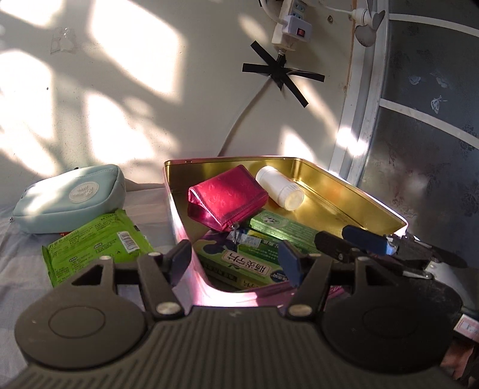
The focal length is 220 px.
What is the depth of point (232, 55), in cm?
37.9
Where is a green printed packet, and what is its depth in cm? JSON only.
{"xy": [112, 235], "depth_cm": 21.8}
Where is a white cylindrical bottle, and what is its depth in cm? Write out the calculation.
Position in the image: (281, 189)
Edge pixels: (271, 198), (287, 178)
Apparent span = sqrt((287 - 271)^2 + (198 - 178)^2) = 26 px
Real span: about 4.7 cm
Distance from the camera = focal length * real span / apparent span = 220 * 4.7 / 26 = 39.8 cm
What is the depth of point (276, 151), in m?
0.536
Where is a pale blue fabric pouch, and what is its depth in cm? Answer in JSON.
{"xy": [62, 203], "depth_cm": 24.3}
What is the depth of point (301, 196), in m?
0.390
